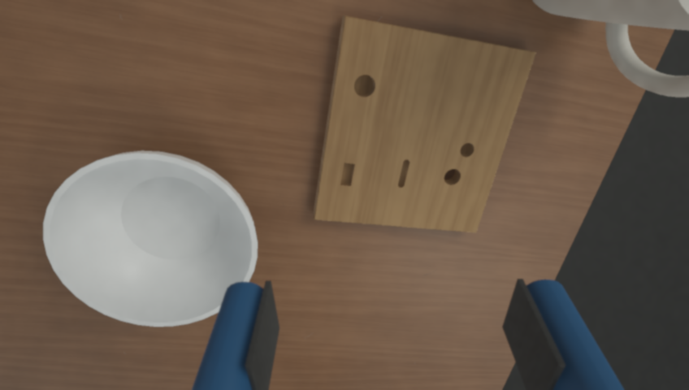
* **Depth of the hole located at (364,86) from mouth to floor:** 0.007m
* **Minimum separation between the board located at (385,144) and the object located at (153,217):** 0.041m
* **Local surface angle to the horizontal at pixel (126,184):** 36°
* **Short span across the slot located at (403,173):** 0.004m
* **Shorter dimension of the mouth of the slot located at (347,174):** 0.007m
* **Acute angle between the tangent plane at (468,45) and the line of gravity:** 89°
